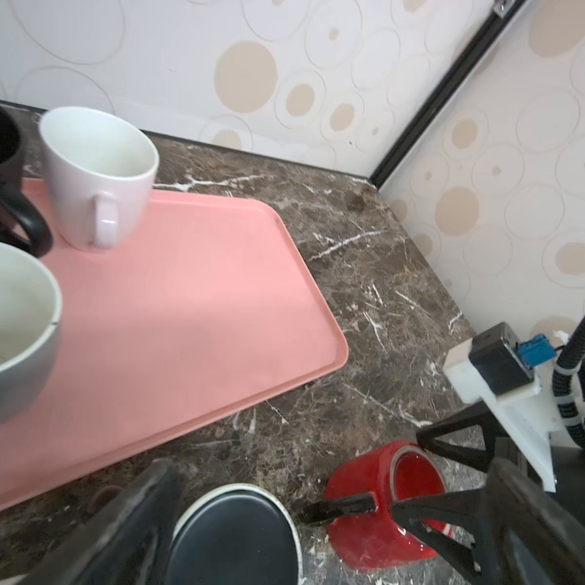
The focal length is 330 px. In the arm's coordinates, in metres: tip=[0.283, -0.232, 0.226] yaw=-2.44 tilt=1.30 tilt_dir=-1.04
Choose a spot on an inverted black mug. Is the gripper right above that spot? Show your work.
Inverted black mug: at (237, 533)
Going straight down, the gripper lands at: (206, 549)
Error right in the picture ≈ 0.016 m
Error up in the picture ≈ 0.008 m
Picture right, in the arm's axes = (cos(yaw), sin(yaw)) = (cos(-2.44), sin(-2.44)) = (-0.764, -0.645)
Picture up, in the arm's axes = (-sin(yaw), cos(yaw)) = (0.645, -0.764)
Move = error right × picture right + error up × picture up = 0.016 × (-0.764, -0.645) + 0.008 × (0.645, -0.764) = (-0.007, -0.016) m
New position = tip + move = (0.283, -0.232) + (-0.007, -0.016) = (0.276, -0.248) m
Length of the move = √((-0.007)² + (-0.016)²) = 0.017 m
Lined up (within 0.02 m)? 0.017 < 0.02, so yes
